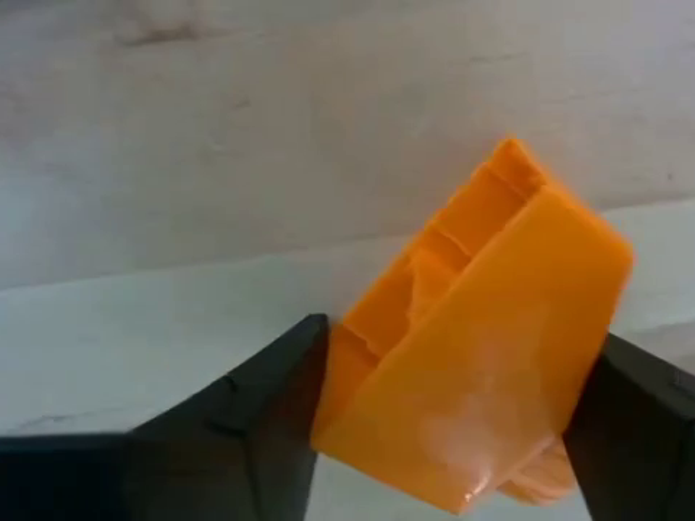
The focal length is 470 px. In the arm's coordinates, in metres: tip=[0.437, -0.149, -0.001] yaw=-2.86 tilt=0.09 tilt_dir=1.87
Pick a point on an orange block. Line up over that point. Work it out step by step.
Orange block: pixel (474, 348)
Where the gripper would land: (444, 337)
Offset right in the image ≈ 0.003 m
Offset up in the image ≈ 0.014 m (measured parallel to the ground, though from here the point appears below the landing spot)
Image right, in the arm's axes = (cos(yaw), sin(yaw)) = (cos(-2.86), sin(-2.86)) = (-0.961, -0.278)
Image up, in the arm's axes = (-sin(yaw), cos(yaw)) = (0.278, -0.961)
Move = offset right × image right + offset up × image up = 0.003 × (-0.961, -0.278) + 0.014 × (0.278, -0.961) = (0.001, -0.014) m
New position = tip + move = (0.437, -0.149) + (0.001, -0.014) = (0.438, -0.163) m
Distance to move = √(0.001² + (-0.014)²) = 0.014 m
Lined up before the move (within 0.02 m)? 0.014 < 0.02, so yes
